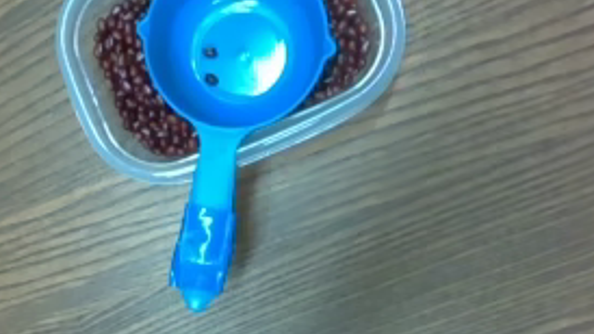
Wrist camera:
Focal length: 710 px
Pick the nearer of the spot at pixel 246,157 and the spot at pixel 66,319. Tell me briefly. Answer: The spot at pixel 246,157 is closest.
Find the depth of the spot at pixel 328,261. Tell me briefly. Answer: Maybe 0.412 m.
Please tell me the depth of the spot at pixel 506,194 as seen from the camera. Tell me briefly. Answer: That's 0.413 m.
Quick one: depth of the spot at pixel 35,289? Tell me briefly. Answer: 0.410 m.
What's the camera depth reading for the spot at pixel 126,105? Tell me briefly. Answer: 0.370 m from the camera.
